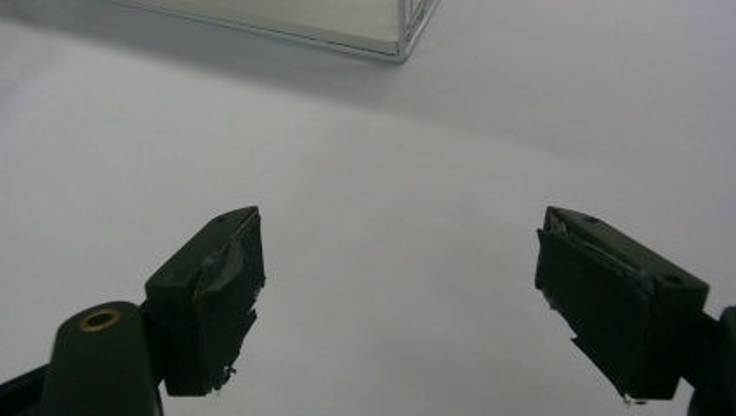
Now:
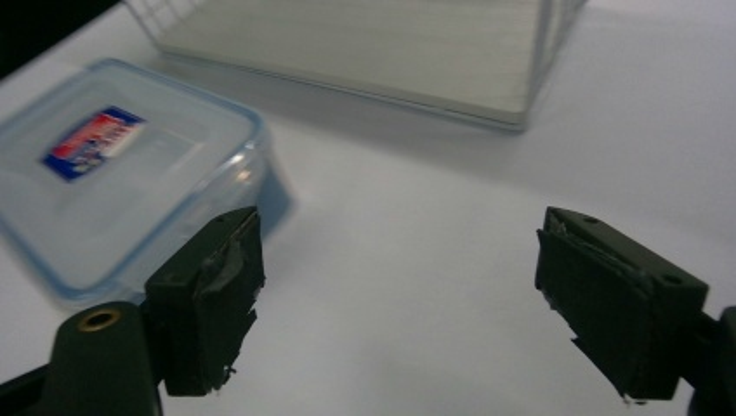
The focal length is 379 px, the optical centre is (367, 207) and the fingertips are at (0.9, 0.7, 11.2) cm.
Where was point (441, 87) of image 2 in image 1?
[321, 18]
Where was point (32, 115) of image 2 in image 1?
out of view
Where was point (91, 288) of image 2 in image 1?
out of view
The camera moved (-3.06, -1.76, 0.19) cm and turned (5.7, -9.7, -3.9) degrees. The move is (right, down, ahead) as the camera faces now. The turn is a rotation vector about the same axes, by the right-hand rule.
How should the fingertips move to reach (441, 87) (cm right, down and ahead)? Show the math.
In image 1: (321, 18)
Lens distortion: small
Without the rotation = (321, 18) rotated by (-5.7, 9.7, 3.9) degrees = (397, 63)
Parallax in x = 397 - 441 = -44 px
Pixels from centre = 397 - 367 = 30 px
Depth = (focal length * move right - pixels from centre * move ahead) / parallax = (379 * (-3.06) - 30 * 0.19) / (-44) = (-1159.74 - 5.7) / (-44) = -1165.44 / (-44) = 26.5 cm
Right of the camera = (x - centre x) * depth / focal length = (441 - 367) * 26.5 / 379 = 5.2 cm
Down from the camera = (y - centre y) * depth / focal length = (87 - 207) * 26.5 / 379 = -8.4 cm
Offset = (right, down, depth) - fingertips = (5.2, -8.4, 26.5) - (0.9, 0.7, 11.2) = (4.3, -9.1, 15.3) cm
Between the fingers? no
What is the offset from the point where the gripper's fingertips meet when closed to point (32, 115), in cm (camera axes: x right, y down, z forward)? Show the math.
In image 1: out of view, so can't triangulate
Depth ~ 23.7 cm
Right of the camera ~ -21.2 cm
Down from the camera ~ -5.9 cm
Offset = (right, down, depth) - fingertips = (-21.2, -5.9, 23.7) - (0.9, 0.7, 11.2) = (-22.1, -6.6, 12.5) cm
Between the fingers? no
